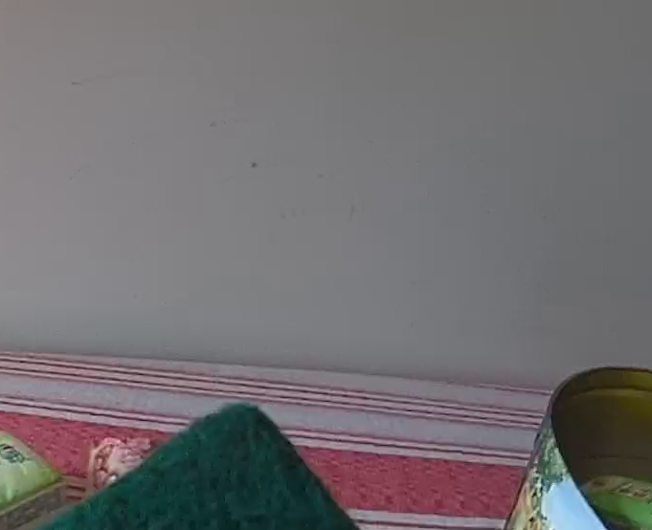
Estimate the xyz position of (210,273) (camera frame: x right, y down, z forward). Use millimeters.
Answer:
(-77, 5, 390)

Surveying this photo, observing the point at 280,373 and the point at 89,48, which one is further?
the point at 280,373

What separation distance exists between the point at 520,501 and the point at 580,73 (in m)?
0.297

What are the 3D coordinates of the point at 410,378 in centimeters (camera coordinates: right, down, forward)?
(6.4, 8.1, 43.1)

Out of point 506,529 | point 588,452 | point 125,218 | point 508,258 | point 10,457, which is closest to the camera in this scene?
point 10,457

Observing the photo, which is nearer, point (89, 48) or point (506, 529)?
point (506, 529)

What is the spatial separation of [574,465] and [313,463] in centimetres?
16.5

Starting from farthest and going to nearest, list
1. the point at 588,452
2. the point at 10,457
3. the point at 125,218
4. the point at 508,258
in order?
the point at 508,258
the point at 125,218
the point at 588,452
the point at 10,457

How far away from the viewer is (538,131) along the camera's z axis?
392 mm

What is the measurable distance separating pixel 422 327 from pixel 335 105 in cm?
16.5

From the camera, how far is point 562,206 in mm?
409

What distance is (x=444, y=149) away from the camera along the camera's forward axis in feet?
1.273

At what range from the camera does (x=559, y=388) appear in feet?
0.911

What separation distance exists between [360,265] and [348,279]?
0.043 feet

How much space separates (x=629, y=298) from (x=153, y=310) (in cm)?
37.3

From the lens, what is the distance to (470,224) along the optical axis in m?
0.404

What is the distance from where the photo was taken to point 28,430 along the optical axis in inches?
11.18

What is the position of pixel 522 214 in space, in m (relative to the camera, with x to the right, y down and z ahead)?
(0.142, -0.040, 0.407)

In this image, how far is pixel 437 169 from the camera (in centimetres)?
39.1

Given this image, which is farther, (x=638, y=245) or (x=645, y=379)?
(x=638, y=245)

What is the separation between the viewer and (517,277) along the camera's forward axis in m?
0.419

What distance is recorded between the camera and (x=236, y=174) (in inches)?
14.80

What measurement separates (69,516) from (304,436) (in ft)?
0.818
